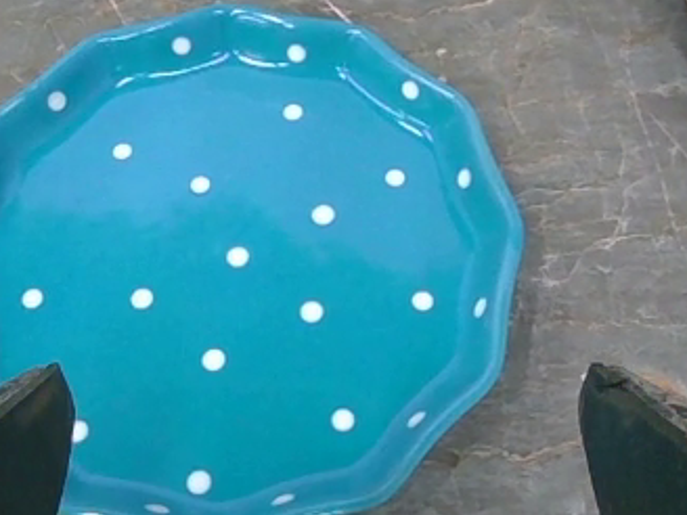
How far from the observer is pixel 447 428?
0.265m

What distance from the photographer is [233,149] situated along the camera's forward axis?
1.077ft

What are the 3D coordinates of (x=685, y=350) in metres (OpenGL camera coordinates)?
(0.114, -0.031, -0.301)

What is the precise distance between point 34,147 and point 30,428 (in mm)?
219

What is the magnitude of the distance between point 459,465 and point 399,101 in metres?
0.132

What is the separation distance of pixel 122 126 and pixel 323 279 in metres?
0.097

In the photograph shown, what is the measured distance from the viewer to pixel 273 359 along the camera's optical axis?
0.292 meters

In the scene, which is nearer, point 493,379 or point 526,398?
point 493,379

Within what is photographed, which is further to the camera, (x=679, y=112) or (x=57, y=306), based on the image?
(x=679, y=112)

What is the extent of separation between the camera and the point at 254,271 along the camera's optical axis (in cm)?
30.6

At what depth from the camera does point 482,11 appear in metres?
0.370

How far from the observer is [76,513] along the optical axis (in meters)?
0.255

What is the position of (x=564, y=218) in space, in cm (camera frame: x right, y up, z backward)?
(7.9, 1.4, -32.5)

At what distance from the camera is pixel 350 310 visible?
0.299m

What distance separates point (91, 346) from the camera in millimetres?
295

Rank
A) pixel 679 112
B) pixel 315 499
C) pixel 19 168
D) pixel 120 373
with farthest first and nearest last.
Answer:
1. pixel 679 112
2. pixel 19 168
3. pixel 120 373
4. pixel 315 499

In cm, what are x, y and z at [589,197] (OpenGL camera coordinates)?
(8.9, 2.1, -32.8)

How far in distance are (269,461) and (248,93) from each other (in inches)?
5.49

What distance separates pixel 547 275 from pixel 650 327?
3.8 cm

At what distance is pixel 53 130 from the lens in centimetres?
32.9

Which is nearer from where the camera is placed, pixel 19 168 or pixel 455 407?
pixel 455 407

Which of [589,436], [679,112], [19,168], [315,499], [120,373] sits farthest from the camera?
[679,112]

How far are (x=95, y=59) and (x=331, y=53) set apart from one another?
0.087 m
